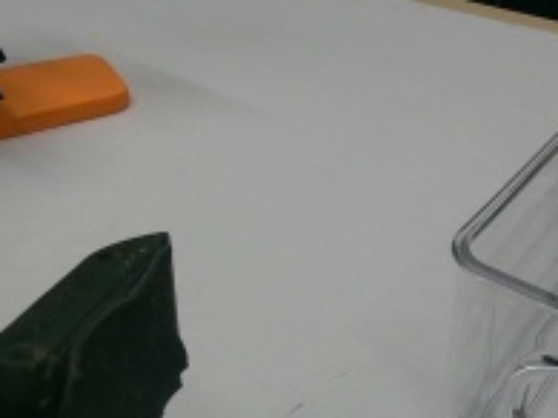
Along the optical axis, what's the offset from the spot at pixel 361,307 to the spot at pixel 24,98? In inches, please. Roughly is fine. Tell me briefly.
Answer: Close to 5 inches.
Quick one: depth of the spot at pixel 244,87? In inches, please. Roughly is fine. Tell me briefly.
Answer: Estimated at 15 inches.
How far apart are the spot at pixel 519,370 and the spot at pixel 113,30 in real space, point to point? In inches, please. Roughly is fine. Tell me briefly.
Answer: Around 17 inches, point to point.
